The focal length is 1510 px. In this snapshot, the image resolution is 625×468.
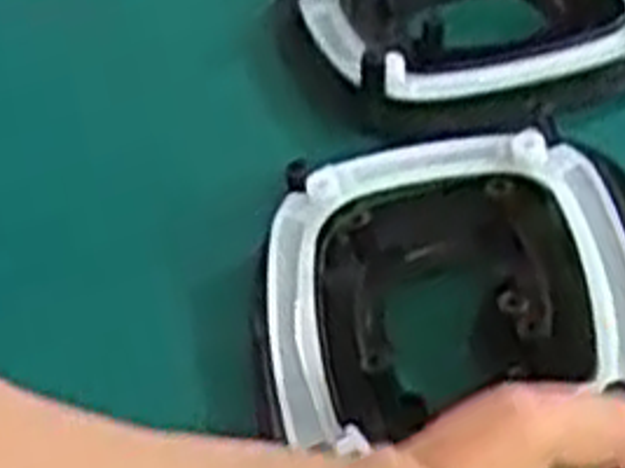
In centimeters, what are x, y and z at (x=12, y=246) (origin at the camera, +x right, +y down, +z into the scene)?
(-14.5, 0.6, 72.1)

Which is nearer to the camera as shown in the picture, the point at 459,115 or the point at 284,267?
the point at 284,267

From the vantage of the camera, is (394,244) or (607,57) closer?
(394,244)

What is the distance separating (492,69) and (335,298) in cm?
9.3

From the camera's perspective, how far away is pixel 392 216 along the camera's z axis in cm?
37.0

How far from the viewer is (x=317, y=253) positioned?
364 millimetres

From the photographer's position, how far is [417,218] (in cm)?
37.1

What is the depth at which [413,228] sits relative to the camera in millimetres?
369

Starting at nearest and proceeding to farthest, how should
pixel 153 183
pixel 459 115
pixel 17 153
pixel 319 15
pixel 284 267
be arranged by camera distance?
pixel 284 267 < pixel 459 115 < pixel 319 15 < pixel 17 153 < pixel 153 183

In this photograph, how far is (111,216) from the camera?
0.731 m

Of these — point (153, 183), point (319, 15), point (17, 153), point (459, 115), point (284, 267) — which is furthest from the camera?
point (153, 183)

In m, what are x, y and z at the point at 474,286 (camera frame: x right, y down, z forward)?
(0.038, 0.012, 0.366)

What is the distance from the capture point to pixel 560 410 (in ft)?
0.885

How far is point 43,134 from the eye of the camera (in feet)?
2.141

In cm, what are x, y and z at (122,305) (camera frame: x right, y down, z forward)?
(-9.7, 3.7, 77.0)

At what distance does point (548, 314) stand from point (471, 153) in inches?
2.37

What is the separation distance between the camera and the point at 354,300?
0.363 metres

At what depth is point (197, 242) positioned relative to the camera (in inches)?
30.81

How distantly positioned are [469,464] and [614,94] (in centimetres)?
18.1

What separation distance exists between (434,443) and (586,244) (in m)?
0.092

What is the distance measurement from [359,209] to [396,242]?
1.3 cm

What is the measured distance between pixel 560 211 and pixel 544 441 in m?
0.095

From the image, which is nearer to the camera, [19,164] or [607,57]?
[607,57]
